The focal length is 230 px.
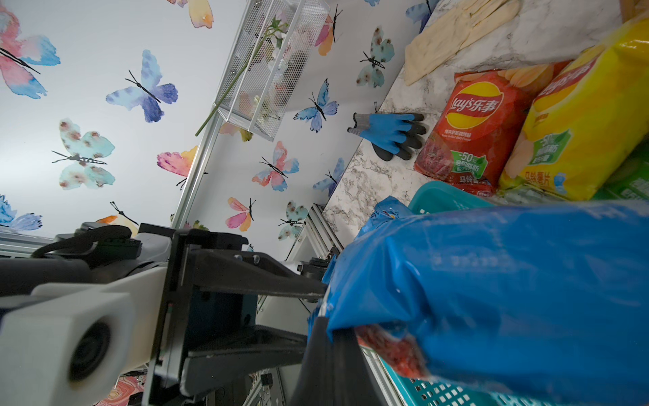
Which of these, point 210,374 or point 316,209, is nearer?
point 210,374

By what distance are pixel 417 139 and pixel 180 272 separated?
503 millimetres

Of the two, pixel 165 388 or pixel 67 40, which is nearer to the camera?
pixel 165 388

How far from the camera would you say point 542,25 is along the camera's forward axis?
0.382 m

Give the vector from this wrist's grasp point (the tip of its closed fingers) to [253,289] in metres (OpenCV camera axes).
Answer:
(-0.042, -0.004, 0.033)

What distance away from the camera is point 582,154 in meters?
0.217

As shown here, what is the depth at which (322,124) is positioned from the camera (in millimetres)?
700

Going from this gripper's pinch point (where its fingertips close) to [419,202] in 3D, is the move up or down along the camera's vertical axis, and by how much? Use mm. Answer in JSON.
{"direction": "up", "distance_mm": 49}

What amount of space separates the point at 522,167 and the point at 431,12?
23.77 inches

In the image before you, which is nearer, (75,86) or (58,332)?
(58,332)

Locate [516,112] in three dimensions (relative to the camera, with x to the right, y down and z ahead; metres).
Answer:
(0.279, -0.122, 0.332)

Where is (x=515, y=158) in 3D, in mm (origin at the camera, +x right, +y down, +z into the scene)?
(266, -57, 319)

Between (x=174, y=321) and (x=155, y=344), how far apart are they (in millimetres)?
16

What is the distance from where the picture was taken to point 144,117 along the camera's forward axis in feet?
1.725

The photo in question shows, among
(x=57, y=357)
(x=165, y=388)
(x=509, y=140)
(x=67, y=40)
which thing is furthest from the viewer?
(x=67, y=40)

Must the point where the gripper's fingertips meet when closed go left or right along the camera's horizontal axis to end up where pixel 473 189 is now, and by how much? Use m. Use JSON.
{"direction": "right", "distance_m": 0.238}

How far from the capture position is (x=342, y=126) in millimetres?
725

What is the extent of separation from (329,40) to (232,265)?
644 millimetres

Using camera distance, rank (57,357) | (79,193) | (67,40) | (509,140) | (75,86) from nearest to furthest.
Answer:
(57,357) < (509,140) < (67,40) < (75,86) < (79,193)

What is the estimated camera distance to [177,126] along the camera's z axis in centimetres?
55.9

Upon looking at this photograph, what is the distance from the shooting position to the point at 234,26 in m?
0.517

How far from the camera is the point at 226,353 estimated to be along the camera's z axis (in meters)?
0.129

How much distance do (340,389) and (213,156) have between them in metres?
0.665

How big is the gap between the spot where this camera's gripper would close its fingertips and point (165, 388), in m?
0.099

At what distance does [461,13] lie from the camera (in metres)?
0.513

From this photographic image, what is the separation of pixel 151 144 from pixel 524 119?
75.3 centimetres

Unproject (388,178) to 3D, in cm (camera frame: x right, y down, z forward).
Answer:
(15.6, -5.4, 57.0)
